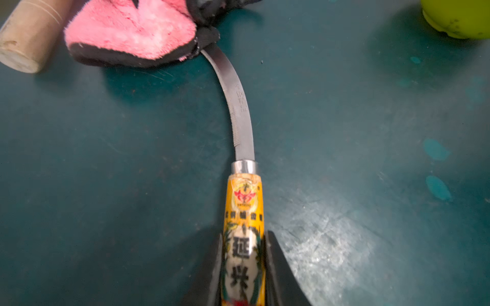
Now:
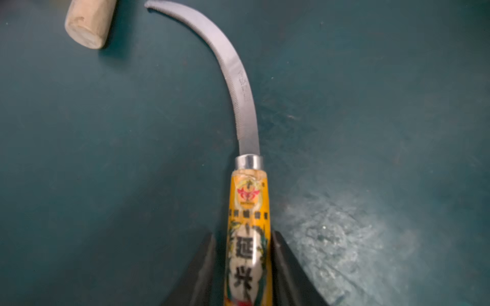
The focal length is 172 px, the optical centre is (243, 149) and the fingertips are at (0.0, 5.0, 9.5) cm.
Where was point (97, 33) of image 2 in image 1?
[32, 58]
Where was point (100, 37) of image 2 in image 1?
[37, 62]
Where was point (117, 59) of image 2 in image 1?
[56, 83]
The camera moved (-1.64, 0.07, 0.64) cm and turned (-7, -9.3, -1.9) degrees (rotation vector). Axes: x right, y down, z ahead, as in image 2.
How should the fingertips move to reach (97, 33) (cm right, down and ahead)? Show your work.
Same point in image 1: (32, 58)
Lens distortion: small
With the camera's turn undone = (32, 58) rotated by (7, 9.3, 1.9) degrees = (83, 41)
Parallax in x = 83 - 97 = -14 px
Pixels from centre = 83 - 243 = -160 px
Depth = (focal length · move right - pixels from centre · move ahead) / parallax = (172 · (-1.64) - (-160) · 0.64) / (-14) = (-282.08 - (-102.4)) / (-14) = -179.68 / (-14) = 12.8 cm
Right of the camera ≈ -10.9 cm
Down from the camera ≈ -8.1 cm
From the fingertips = (right, down, depth) - fingertips = (-10.9, -8.1, 12.8) - (0.0, 5.0, 9.5) = (-10.9, -13.1, 3.3) cm
Between the fingers? no
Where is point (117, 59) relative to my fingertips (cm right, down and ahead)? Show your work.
Same point in image 1: (56, 83)
Lens distortion: small
With the camera's turn undone = (56, 83) rotated by (7, 9.3, 1.9) degrees = (103, 64)
Parallax in x = 103 - 117 = -14 px
Pixels from centre = 103 - 243 = -140 px
Depth = (focal length · move right - pixels from centre · move ahead) / parallax = (172 · (-1.64) - (-140) · 0.64) / (-14) = (-282.08 - (-89.6)) / (-14) = -192.48 / (-14) = 13.7 cm
Right of the camera ≈ -10.1 cm
Down from the camera ≈ -6.8 cm
From the fingertips = (right, down, depth) - fingertips = (-10.1, -6.8, 13.7) - (0.0, 5.0, 9.5) = (-10.1, -11.8, 4.2) cm
Between the fingers? no
